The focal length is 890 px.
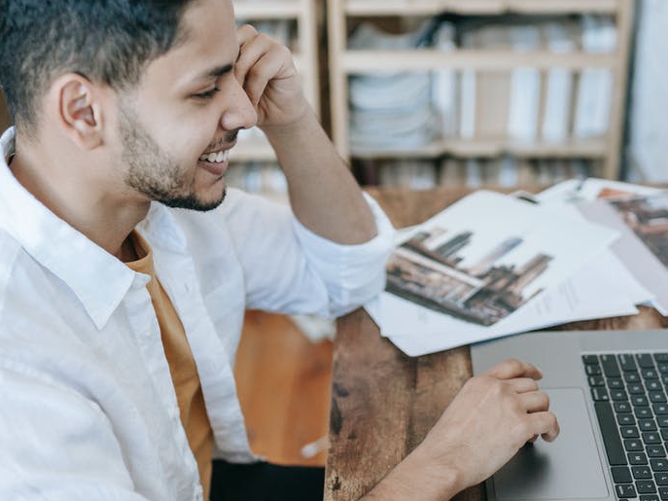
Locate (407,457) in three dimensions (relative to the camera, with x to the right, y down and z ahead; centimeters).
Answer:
(7, 21, 90)

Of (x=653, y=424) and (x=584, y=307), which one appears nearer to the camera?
(x=653, y=424)

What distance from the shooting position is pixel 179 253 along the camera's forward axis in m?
1.12

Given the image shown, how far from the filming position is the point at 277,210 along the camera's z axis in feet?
4.31

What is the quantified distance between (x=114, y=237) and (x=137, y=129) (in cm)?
17

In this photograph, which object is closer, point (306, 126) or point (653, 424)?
point (653, 424)

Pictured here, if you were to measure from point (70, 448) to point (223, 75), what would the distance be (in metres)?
0.40

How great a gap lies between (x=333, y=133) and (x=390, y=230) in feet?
4.92

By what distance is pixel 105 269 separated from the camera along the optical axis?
0.91m

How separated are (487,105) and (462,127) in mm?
98

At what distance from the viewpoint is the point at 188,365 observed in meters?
1.16

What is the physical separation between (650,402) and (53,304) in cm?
64

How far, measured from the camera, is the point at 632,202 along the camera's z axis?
4.58 ft

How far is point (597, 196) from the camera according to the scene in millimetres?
1428

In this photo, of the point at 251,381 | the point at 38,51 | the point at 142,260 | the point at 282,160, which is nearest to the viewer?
the point at 38,51

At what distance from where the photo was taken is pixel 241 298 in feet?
4.13

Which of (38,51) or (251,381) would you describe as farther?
(251,381)

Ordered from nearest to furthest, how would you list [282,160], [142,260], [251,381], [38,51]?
[38,51] < [142,260] < [282,160] < [251,381]

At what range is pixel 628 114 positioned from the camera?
8.45 feet

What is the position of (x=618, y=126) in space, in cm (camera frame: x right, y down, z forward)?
(81, -35, 248)

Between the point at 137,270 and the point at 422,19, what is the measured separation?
5.99 ft

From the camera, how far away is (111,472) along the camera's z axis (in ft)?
2.61

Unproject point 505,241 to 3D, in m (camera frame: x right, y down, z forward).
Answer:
(0.25, -0.01, 1.30)
